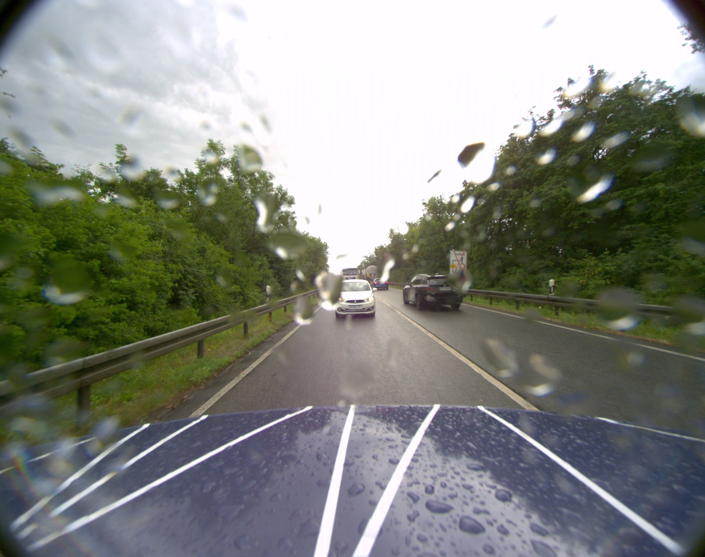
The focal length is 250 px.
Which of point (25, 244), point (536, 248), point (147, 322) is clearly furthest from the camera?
point (536, 248)

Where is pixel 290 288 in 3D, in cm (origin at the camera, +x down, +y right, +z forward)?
(69, -606, 2361)

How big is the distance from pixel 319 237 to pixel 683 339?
47.8 meters

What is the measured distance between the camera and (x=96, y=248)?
18.1ft

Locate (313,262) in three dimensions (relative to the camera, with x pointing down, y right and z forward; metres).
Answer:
(-3.53, -7.71, 47.18)

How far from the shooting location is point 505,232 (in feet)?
66.8

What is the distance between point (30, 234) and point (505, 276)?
62.7 feet

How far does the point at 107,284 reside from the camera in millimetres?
5306

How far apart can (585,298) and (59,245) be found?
14.7 meters

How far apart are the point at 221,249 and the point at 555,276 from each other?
16049 millimetres

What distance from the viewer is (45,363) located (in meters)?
3.35

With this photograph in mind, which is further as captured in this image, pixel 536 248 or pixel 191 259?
pixel 536 248

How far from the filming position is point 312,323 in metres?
9.38

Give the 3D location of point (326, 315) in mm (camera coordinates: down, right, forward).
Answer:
(1539, -1229, 11218)

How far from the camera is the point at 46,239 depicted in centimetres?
455

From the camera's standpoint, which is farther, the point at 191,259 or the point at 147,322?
the point at 191,259

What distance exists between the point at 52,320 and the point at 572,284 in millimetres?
14733

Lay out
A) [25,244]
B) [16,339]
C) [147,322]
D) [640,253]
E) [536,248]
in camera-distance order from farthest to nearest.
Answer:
[536,248], [640,253], [147,322], [25,244], [16,339]

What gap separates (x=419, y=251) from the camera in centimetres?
3627

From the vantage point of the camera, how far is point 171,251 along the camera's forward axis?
26.7ft

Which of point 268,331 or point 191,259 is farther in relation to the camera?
point 191,259

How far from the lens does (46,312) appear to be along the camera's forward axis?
3613 mm

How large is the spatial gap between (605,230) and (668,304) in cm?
649
